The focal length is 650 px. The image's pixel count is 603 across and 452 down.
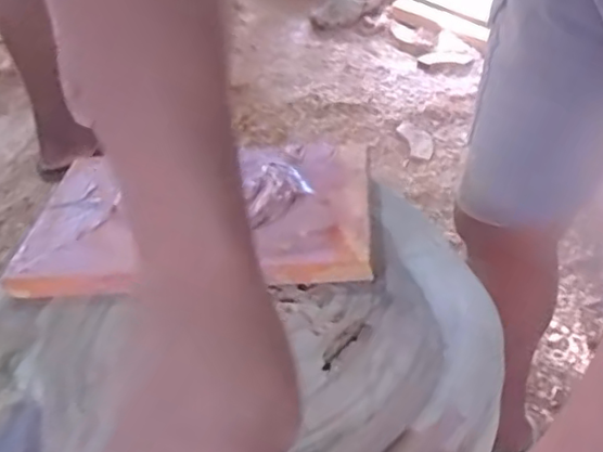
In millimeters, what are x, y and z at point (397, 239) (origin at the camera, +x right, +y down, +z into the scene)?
(83, 10, 536)

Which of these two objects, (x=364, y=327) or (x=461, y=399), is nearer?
(x=461, y=399)

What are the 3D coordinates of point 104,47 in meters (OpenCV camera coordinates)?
(-0.076, -0.073, 0.280)

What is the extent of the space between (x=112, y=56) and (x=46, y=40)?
1349mm

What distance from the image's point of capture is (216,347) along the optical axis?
0.978 feet

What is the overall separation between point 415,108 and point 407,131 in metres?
0.103

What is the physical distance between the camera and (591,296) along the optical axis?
1164 mm

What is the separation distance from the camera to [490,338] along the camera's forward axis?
1.456 ft

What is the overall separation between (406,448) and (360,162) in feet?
0.846

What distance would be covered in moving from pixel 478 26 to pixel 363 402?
171.9 cm

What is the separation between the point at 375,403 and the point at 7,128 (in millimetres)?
1557

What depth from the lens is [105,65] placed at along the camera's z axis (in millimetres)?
280

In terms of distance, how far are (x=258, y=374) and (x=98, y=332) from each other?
24.8cm

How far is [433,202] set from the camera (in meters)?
1.409

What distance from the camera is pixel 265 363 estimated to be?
304mm

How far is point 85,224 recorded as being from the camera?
0.577m

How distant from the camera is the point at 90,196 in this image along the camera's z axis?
0.600 meters

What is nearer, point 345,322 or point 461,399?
point 461,399

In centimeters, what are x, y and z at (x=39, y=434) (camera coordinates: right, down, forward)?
(-15.6, 12.8, 46.1)

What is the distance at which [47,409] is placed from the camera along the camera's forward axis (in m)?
0.475
